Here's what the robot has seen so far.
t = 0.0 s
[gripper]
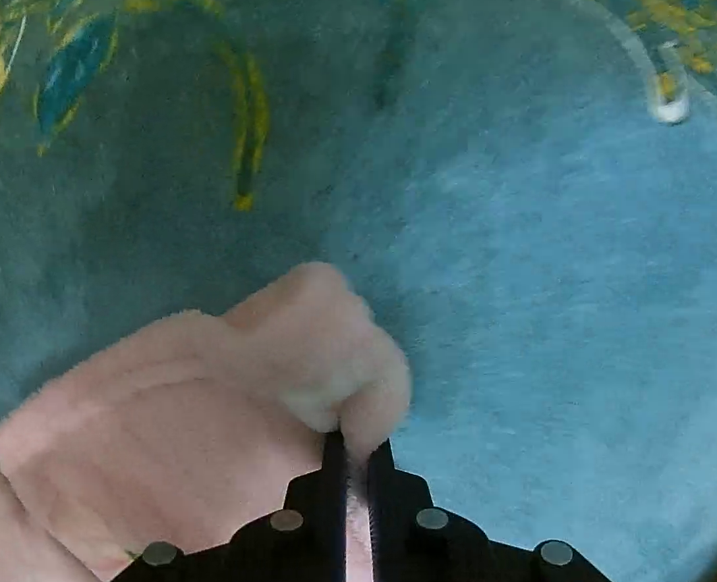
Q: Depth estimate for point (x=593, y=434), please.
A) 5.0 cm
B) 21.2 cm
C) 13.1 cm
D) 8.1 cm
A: C)
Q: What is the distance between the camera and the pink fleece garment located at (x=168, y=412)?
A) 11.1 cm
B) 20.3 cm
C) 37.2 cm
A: A)
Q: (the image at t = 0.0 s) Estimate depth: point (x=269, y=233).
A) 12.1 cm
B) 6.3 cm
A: A)
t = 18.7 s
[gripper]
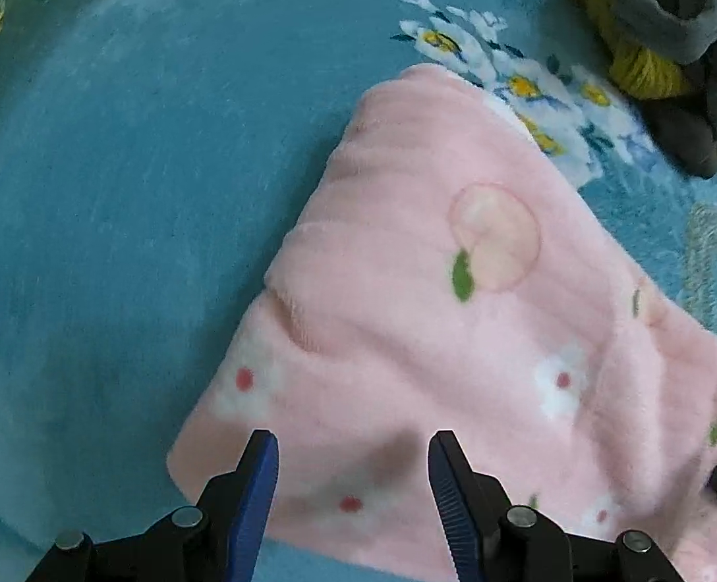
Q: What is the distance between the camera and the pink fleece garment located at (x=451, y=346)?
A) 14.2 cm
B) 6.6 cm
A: A)
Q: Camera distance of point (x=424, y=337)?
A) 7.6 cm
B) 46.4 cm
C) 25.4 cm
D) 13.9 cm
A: D)
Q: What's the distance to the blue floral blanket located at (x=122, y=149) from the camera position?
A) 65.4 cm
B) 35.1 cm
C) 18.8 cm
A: C)
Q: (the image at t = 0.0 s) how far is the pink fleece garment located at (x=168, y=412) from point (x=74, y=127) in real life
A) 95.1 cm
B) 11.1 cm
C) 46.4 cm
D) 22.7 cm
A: B)
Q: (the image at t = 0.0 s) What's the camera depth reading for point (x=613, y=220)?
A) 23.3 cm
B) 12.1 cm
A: B)
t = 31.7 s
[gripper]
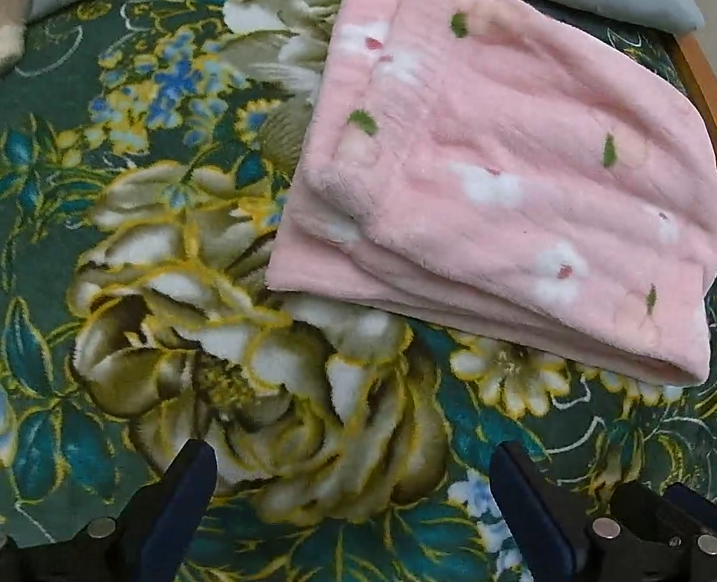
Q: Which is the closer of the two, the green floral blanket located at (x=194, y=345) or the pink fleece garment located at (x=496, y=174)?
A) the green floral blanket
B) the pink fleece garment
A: B)
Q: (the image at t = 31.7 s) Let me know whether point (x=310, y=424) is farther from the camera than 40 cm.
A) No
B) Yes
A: A)
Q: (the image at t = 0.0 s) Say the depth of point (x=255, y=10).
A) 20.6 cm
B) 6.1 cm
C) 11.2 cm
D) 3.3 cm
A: C)
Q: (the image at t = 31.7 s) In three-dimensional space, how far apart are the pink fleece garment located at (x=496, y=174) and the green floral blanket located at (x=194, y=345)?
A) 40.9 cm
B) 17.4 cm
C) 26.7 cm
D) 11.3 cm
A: B)
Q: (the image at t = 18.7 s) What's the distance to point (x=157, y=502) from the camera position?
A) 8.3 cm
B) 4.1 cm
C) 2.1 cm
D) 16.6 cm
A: D)
